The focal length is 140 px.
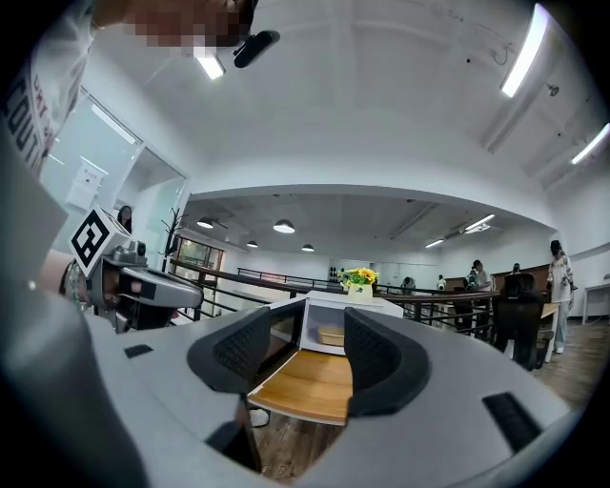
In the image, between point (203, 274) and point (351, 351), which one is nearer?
point (351, 351)

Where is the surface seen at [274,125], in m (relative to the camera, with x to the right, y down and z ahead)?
(-0.521, -1.973, 2.042)

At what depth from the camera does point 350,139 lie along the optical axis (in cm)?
172.2

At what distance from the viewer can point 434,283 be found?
14.526ft

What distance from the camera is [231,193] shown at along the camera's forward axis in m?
2.016

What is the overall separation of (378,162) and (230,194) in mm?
2167

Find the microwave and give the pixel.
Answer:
(329,319)

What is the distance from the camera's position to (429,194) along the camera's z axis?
137.0 cm

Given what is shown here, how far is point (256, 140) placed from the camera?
6.903 feet

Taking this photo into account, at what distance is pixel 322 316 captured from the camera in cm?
64.4

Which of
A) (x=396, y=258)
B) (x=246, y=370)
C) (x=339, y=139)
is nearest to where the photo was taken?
(x=246, y=370)

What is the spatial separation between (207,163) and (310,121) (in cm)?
206.3

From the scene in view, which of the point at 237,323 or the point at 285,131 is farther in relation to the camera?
the point at 285,131

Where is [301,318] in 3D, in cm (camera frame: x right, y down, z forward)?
(-1.7, 33.3, 57.6)

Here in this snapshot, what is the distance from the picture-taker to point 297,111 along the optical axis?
6.337 ft

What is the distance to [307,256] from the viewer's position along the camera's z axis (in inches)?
232.09

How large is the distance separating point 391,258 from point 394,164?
4.513 meters

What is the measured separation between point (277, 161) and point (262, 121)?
3.203 ft
